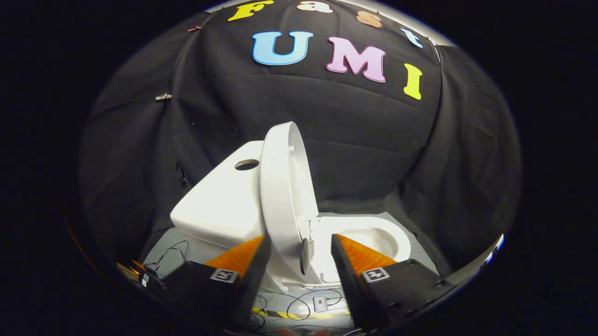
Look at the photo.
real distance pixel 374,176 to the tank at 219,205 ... 1037 millimeters.
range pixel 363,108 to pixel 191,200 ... 864 millimeters.
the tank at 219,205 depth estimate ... 172 millimeters.
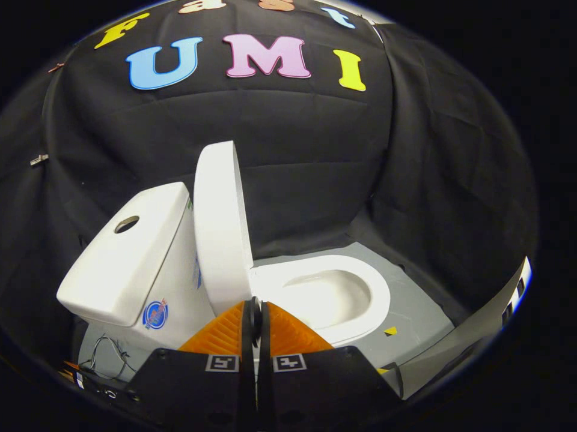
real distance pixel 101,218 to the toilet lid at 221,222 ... 944 millimeters.
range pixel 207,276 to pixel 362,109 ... 1059 millimeters.
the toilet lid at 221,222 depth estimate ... 129 millimeters.
